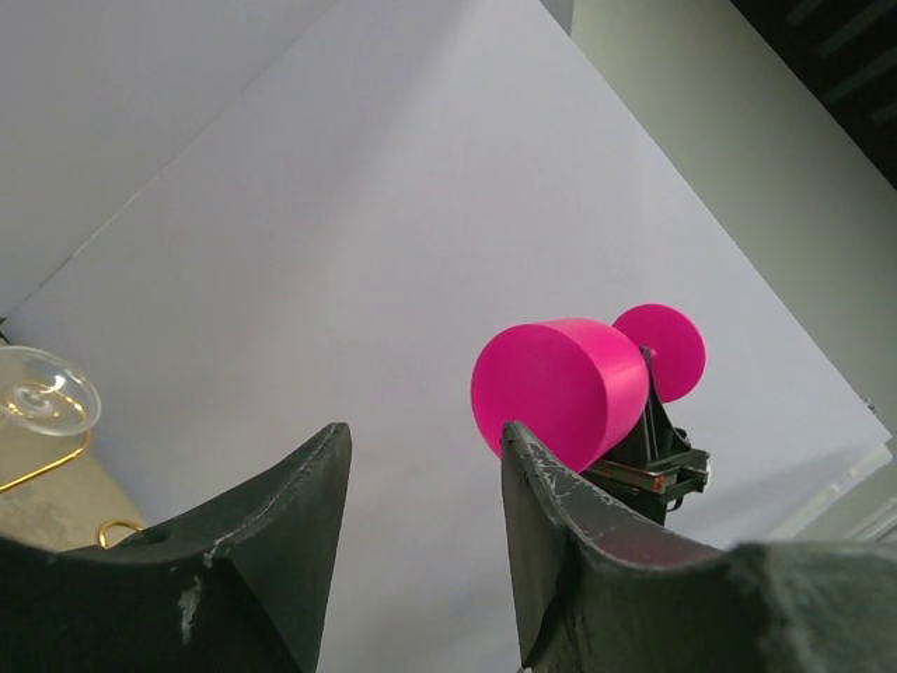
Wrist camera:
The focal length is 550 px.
remaining gripper advance to the pink cup at 568,377 ... 94 millimeters
the pink cup at 568,377 lateral offset from jaws ... 67 millimeters right
